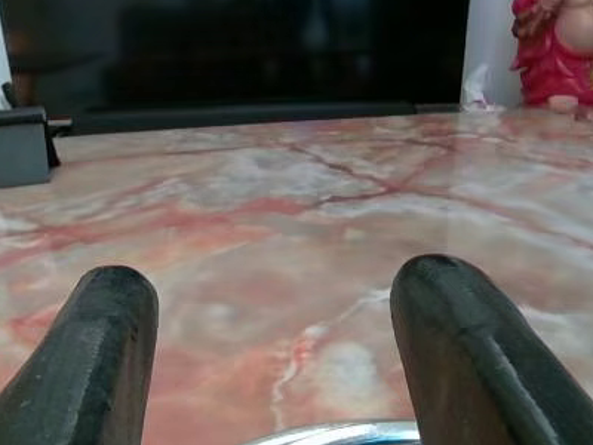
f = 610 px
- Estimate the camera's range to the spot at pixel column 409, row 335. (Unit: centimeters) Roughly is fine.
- 10 centimeters
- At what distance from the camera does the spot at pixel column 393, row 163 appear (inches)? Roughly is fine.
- 26 inches
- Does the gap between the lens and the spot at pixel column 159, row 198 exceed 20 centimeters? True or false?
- true
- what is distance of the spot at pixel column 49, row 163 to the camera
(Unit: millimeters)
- 688 millimeters
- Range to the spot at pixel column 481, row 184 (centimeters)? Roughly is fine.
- 58 centimeters
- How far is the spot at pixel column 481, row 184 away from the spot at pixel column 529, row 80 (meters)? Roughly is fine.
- 0.95 meters
